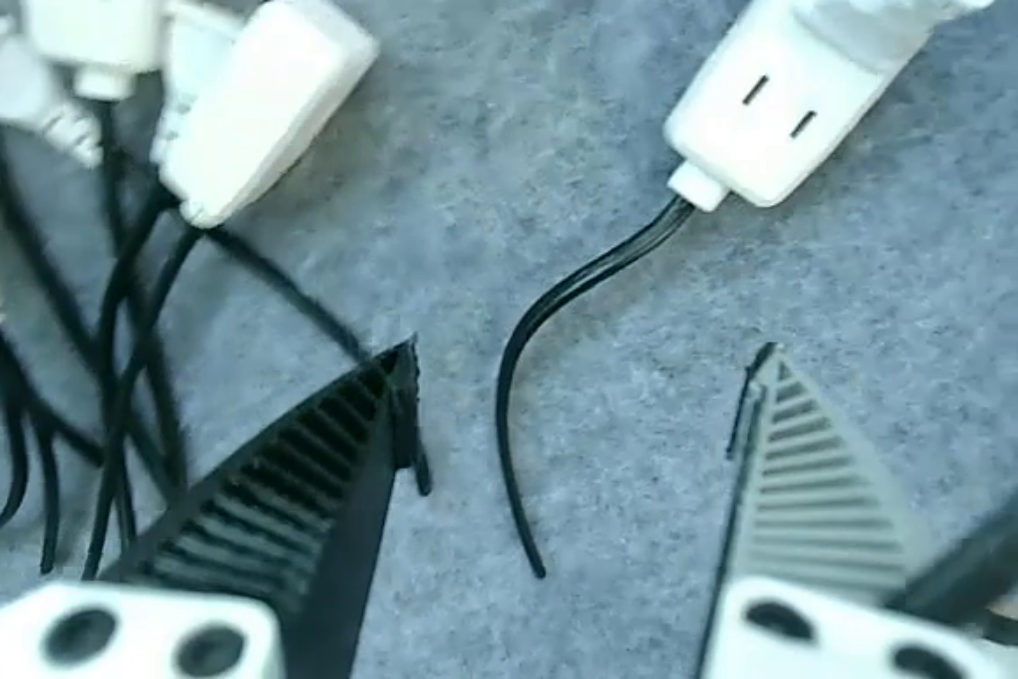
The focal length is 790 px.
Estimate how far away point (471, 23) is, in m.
0.20
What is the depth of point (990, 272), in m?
0.19
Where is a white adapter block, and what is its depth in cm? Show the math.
Pixel: (302, 55)
Edge pixels: (182, 208), (338, 7)
Size in pixels = sqrt((338 - 182)^2 + (208 - 7)^2) = 254 px
Actual size ≈ 6.0 cm
Depth = focal length * actual size / size in pixels = 790 * 6.0 / 254 = 18.7 cm
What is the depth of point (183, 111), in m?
0.20
